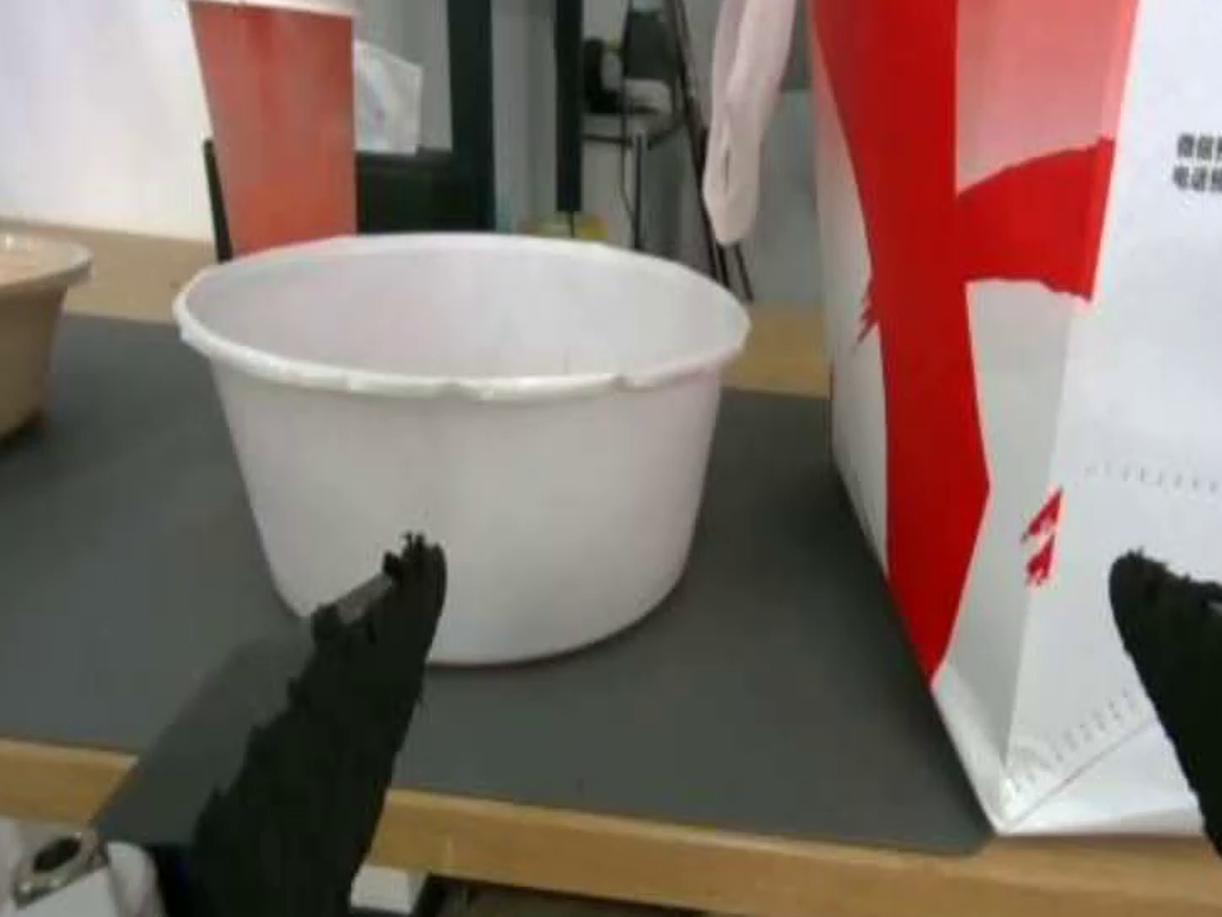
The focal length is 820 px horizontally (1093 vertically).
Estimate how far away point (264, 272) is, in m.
0.381
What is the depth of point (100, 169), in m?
0.881
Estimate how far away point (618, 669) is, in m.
0.348
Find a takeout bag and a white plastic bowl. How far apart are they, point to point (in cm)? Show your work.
Takeout bag: pixel (1189, 340), depth ~ 21.5 cm
White plastic bowl: pixel (461, 434), depth ~ 27.2 cm
Difference in the image plane ~ 21.0 cm
Depth difference = 27.2 - 21.5 = 5.7 cm
Straight-line distance = sqrt(difference in the image plane**2 + depth difference**2) = sqrt(21.0**2 + 5.7**2) = 21.8 cm
